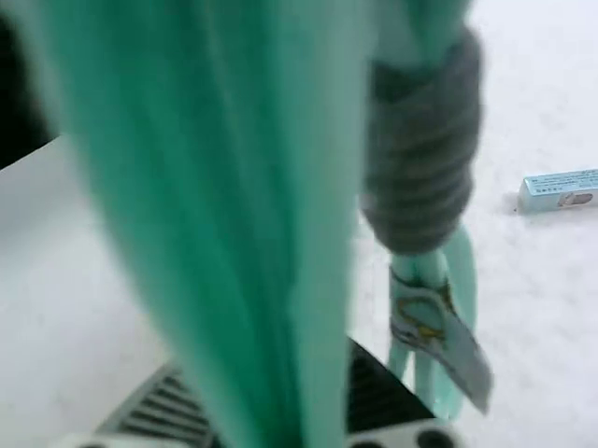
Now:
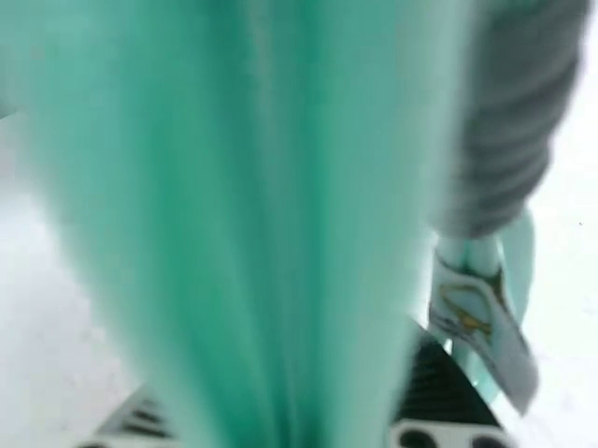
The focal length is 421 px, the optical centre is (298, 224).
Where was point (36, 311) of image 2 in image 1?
[0, 385]
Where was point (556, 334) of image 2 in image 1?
[502, 326]
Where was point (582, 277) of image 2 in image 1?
[520, 266]
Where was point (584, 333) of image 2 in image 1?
[528, 321]
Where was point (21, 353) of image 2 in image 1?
out of view
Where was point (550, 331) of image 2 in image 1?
[497, 324]
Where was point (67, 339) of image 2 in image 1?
[32, 409]
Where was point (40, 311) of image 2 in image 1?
[3, 385]
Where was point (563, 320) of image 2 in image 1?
[508, 311]
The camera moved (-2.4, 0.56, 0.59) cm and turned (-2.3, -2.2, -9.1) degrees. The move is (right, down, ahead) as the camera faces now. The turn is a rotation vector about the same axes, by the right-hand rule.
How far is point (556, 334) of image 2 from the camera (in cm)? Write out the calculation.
Match in image 1: (502, 326)
Lens distortion: small
Corrected for the turn = (502, 326) rotated by (2.3, 2.2, 9.1) degrees = (502, 342)
Disparity in x = 502 − 556 = -54 px
Pixels from centre = 502 − 298 = 204 px
Depth = (focal length × move right − pixels from centre × move ahead) / disparity = (421 × (-2.4) − 204 × 0.59) / (-54) = (-1010.4 − 120.36) / (-54) = -1130.76 / (-54) = 20.9 cm
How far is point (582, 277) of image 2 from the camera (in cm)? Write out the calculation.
Match in image 1: (520, 266)
Lens distortion: small
Corrected for the turn = (520, 266) rotated by (2.3, 2.2, 9.1) degrees = (532, 286)
Disparity in x = 532 − 582 = -50 px
Pixels from centre = 532 − 298 = 234 px
Depth = (focal length × move right − pixels from centre × move ahead) / disparity = (421 × (-2.4) − 234 × 0.59) / (-50) = (-1010.4 − 138.06) / (-50) = -1148.46 / (-50) = 23.0 cm
